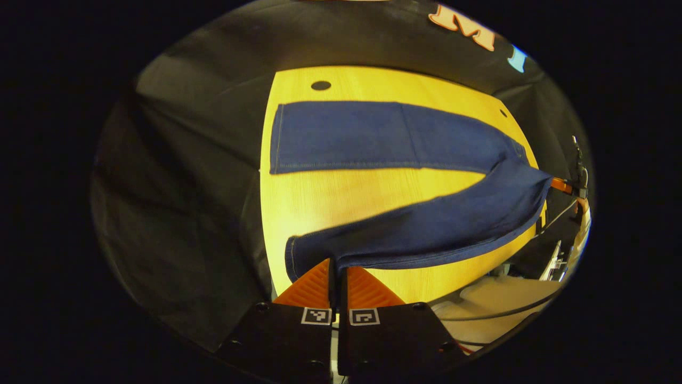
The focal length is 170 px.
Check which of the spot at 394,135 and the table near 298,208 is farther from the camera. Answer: the spot at 394,135
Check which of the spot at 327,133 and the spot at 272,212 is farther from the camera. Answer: the spot at 327,133
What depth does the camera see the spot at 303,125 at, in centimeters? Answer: 33 cm
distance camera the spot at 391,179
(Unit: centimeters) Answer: 31 cm
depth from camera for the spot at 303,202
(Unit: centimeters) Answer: 29 cm
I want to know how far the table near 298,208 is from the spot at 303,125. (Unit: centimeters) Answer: 20 cm
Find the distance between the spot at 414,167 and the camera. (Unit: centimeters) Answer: 32 cm
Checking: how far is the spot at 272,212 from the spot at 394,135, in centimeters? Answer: 30 cm
